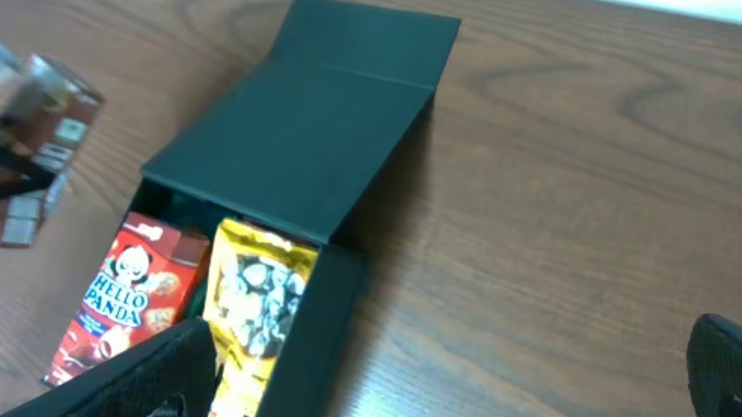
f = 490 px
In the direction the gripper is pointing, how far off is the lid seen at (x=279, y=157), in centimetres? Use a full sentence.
Projected onto the approach axis, the distance from the fingertips to the lid seen at (x=279, y=157) comes to 31.2 centimetres.

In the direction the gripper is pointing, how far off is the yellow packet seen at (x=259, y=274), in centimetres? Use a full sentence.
Projected onto the approach axis, the distance from the fingertips to the yellow packet seen at (x=259, y=274) comes to 24.2 centimetres.

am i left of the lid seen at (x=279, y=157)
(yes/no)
No.

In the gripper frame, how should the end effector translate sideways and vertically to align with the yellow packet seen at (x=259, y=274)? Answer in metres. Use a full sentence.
The in-plane displacement from the gripper axis to the yellow packet seen at (x=259, y=274) amounts to 0.146 metres left and 0.157 metres down.

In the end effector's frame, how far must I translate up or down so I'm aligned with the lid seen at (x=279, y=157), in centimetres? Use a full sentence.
The gripper's vertical error to the lid seen at (x=279, y=157), expressed in its own frame, is 8.6 centimetres down.

